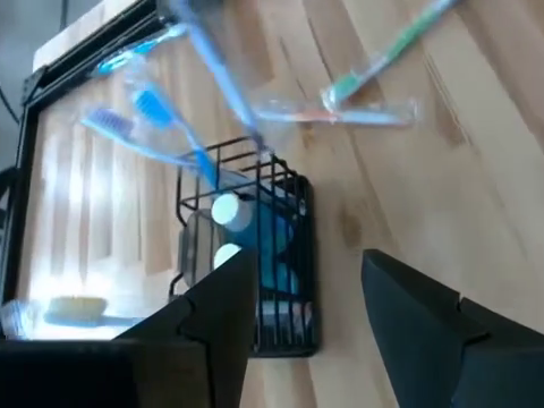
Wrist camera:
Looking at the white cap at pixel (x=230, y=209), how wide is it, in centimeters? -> 2.8 cm
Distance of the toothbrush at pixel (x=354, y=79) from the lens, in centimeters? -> 34.7 cm
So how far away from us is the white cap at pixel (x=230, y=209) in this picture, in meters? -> 0.252 m
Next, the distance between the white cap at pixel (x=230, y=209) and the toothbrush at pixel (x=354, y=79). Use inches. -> 7.3 in
